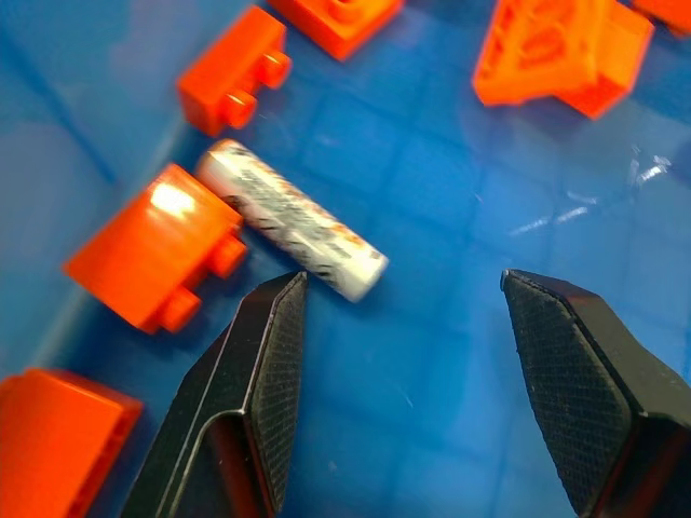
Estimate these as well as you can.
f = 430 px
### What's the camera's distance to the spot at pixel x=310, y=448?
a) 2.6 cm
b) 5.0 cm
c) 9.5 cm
c

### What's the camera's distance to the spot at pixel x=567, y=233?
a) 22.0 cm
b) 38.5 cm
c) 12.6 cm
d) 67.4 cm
c

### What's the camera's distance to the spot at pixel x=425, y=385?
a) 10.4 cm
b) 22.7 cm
a

